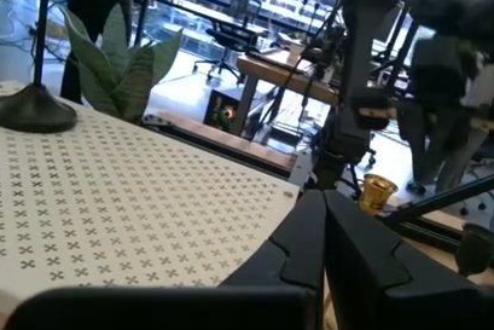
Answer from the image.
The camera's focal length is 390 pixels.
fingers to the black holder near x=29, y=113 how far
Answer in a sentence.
The distance from the fingertips to the black holder near x=29, y=113 is 31.6cm.
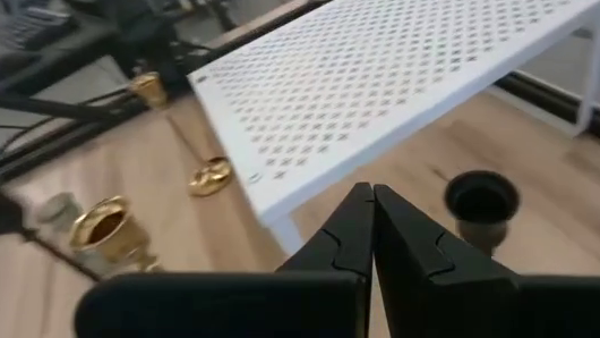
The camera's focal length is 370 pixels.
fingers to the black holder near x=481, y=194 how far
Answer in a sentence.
The distance from the fingertips to the black holder near x=481, y=194 is 8.7cm.
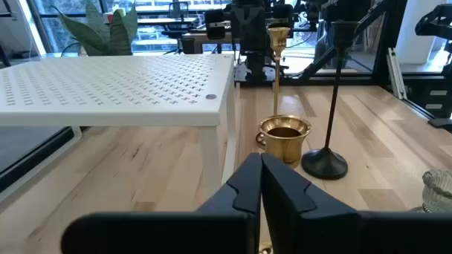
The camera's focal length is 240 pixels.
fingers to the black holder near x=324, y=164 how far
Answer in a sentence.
The distance from the fingertips to the black holder near x=324, y=164 is 28.1cm.
